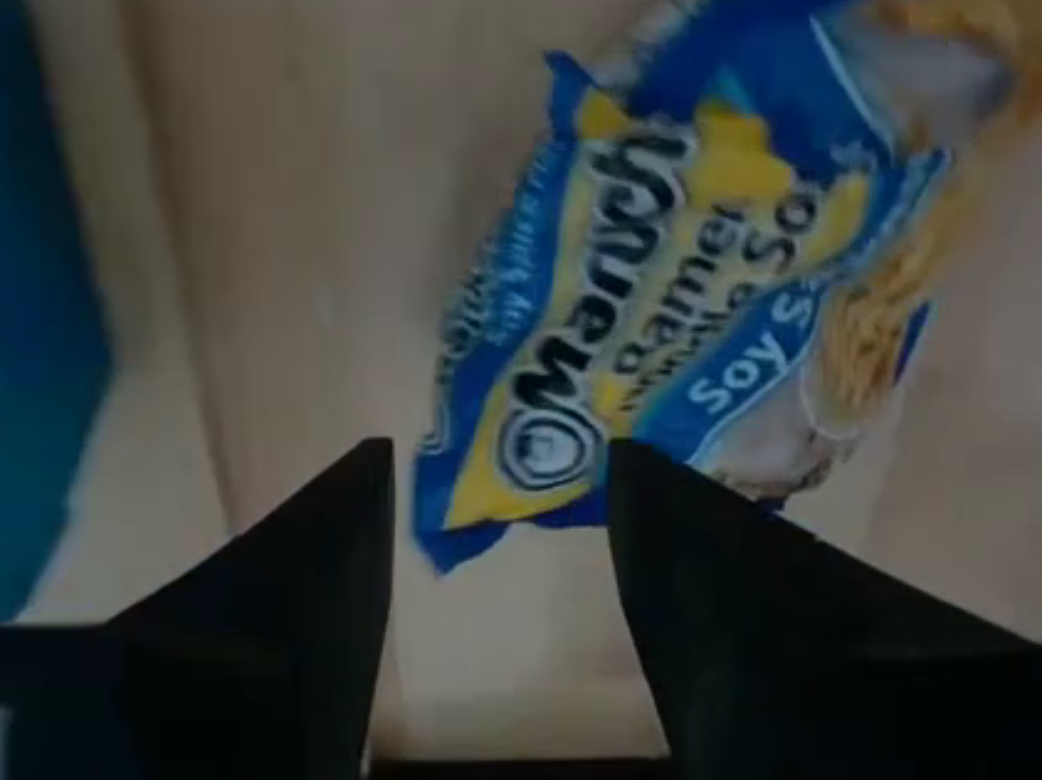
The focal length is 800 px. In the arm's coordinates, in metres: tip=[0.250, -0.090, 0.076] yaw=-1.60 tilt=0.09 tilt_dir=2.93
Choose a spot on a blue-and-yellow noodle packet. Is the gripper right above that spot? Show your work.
Blue-and-yellow noodle packet: pixel (690, 312)
Spot straight below the gripper: (500, 352)
Gap right in the picture ~ 0.033 m
Gap up in the picture ~ 0.010 m
Picture right, in the arm's axes = (cos(yaw), sin(yaw)) = (cos(-1.60), sin(-1.60)) = (-0.029, -1.000)
Picture up, in the arm's axes = (-sin(yaw), cos(yaw)) = (1.000, -0.029)
Move = gap right * picture right + gap up * picture up = 0.033 * (-0.029, -1.000) + 0.010 * (1.000, -0.029) = (0.009, -0.033) m
Target = tip + move = (0.250, -0.090) + (0.009, -0.033) = (0.259, -0.123) m
Distance to move = sqrt(0.009**2 + (-0.033)**2) = 0.034 m
Lined up (within 0.02 m)? 0.034 >= 0.02, so no
